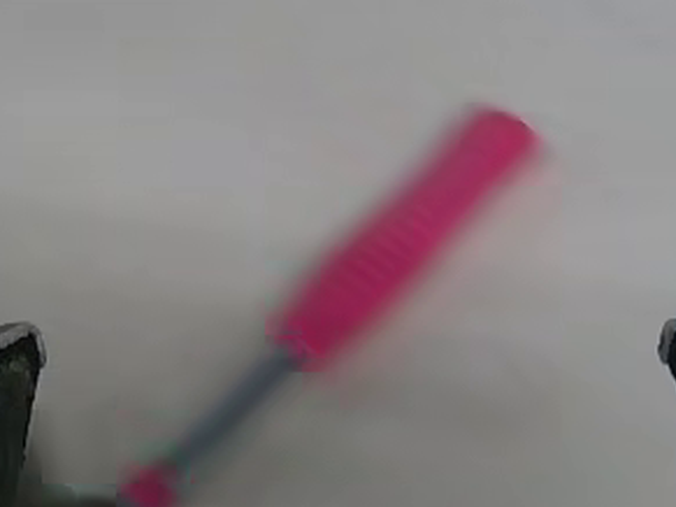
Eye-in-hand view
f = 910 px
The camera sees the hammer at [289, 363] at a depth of 0.211 m.
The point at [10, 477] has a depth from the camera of 0.091 m.
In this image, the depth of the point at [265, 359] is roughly 0.214 m.
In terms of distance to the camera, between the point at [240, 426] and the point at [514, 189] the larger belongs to the point at [514, 189].
